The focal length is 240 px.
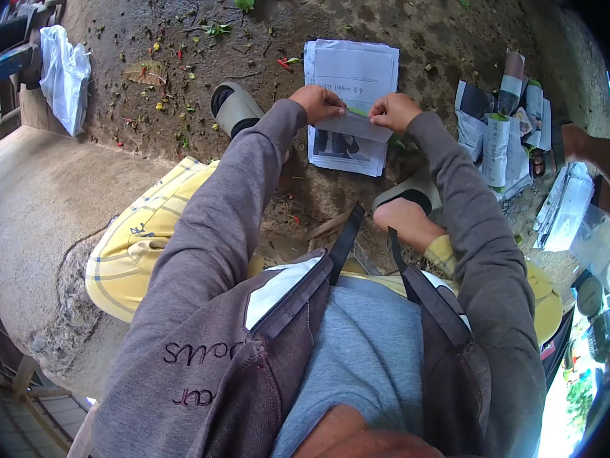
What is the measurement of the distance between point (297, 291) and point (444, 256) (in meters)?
0.327

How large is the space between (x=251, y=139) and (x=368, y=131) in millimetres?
245

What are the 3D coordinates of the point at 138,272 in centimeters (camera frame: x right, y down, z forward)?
(-21.4, 5.7, 24.4)

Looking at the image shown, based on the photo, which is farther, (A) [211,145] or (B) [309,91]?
(A) [211,145]

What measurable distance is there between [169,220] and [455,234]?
40.4 centimetres

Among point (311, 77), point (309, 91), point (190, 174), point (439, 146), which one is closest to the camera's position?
point (439, 146)

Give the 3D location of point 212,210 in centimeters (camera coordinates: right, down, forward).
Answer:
(-11.0, -2.2, 26.2)

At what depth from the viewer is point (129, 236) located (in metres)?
0.241

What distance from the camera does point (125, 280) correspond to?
0.233 metres

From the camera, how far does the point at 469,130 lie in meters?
0.372

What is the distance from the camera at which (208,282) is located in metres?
0.212

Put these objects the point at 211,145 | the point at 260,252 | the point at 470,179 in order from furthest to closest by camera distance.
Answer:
1. the point at 260,252
2. the point at 211,145
3. the point at 470,179

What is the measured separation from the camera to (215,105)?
1.511 ft

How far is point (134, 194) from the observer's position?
480 millimetres

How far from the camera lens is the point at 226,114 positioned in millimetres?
454

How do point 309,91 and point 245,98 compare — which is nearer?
point 309,91

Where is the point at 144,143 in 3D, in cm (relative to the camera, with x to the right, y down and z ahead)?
(-51.5, -28.1, 59.1)

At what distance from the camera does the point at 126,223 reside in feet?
0.851

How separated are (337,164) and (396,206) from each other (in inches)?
6.37

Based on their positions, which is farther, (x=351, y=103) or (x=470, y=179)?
(x=351, y=103)

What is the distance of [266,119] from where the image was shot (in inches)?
12.54

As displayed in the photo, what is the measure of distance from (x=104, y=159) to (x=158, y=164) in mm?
239

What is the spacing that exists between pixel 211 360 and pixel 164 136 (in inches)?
26.31
